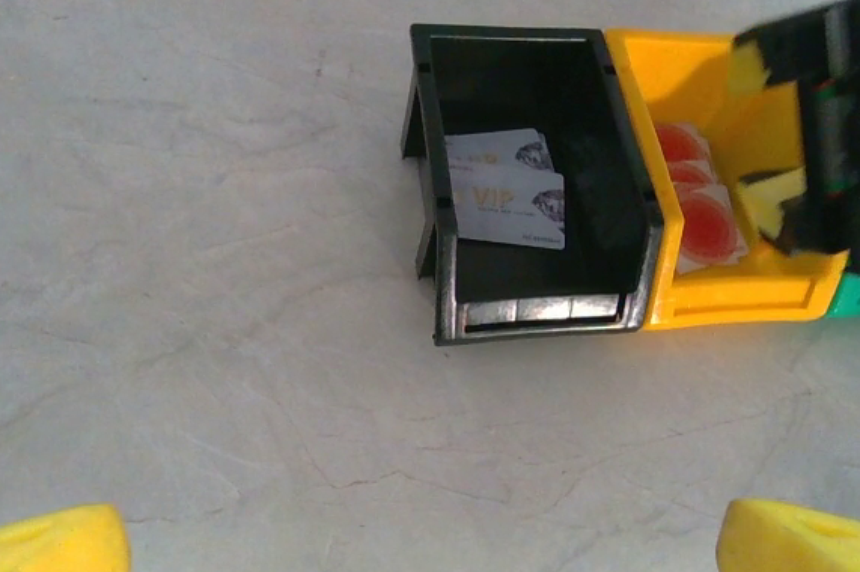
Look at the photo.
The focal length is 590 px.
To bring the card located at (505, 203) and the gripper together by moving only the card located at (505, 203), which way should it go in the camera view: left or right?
Left

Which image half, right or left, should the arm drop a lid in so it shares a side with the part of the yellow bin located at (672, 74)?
Right

